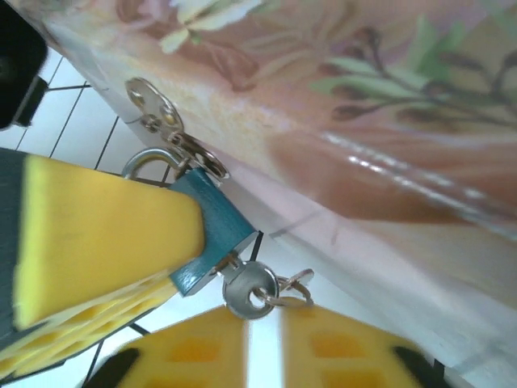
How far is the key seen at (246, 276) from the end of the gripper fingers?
17 mm in a straight line.
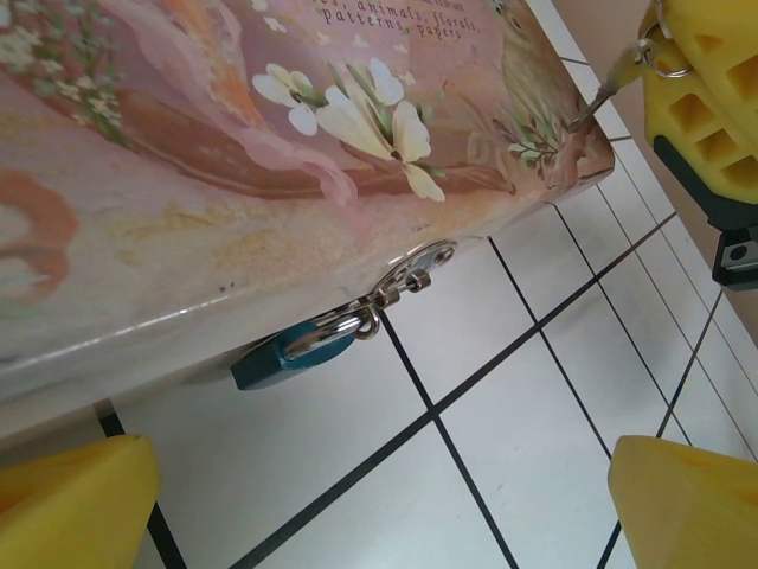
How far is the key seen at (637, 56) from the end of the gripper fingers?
127 mm in a straight line.
